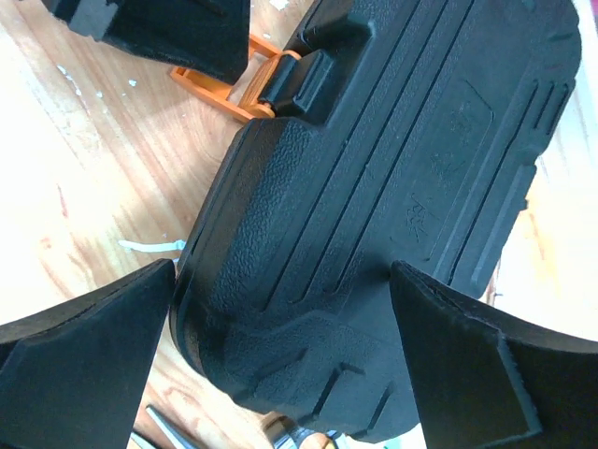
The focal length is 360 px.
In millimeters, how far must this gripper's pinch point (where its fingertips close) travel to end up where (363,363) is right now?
52

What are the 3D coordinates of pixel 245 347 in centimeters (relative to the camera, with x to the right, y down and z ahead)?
(-1.7, 4.3, 12.3)

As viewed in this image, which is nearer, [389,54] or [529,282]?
[389,54]

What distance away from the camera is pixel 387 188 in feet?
0.465

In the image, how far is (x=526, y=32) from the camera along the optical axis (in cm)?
17.1

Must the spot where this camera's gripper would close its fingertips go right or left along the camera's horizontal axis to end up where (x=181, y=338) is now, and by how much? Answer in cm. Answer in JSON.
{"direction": "left", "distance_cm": 3.5}

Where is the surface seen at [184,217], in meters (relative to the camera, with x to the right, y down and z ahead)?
(-0.054, -0.002, 0.175)

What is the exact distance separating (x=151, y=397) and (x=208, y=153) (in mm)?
123

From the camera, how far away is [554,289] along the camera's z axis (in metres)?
0.346

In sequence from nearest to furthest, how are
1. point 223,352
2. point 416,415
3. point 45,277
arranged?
point 223,352
point 45,277
point 416,415

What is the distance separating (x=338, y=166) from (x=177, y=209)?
0.085 m

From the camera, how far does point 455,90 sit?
0.154 meters

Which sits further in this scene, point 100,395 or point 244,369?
point 244,369

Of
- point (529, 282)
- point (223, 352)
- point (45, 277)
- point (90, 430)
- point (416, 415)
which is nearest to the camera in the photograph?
point (90, 430)

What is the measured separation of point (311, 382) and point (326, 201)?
69 mm

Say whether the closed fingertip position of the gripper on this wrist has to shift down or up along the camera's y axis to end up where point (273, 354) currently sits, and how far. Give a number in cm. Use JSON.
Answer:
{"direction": "down", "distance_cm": 2.7}

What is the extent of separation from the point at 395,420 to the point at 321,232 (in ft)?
0.330

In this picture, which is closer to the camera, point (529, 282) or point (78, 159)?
point (78, 159)

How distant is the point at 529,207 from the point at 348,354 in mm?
252

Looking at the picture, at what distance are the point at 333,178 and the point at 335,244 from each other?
0.95 inches

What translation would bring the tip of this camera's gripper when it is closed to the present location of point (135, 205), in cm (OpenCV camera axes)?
(-6.7, -2.7, 1.5)

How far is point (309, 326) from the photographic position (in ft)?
0.439

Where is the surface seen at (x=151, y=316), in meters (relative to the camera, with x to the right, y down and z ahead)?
(-0.051, 0.033, 0.128)

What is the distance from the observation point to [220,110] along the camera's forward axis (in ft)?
0.577

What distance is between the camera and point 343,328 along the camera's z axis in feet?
0.464

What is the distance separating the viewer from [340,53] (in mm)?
137

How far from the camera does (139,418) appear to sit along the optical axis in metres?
0.177
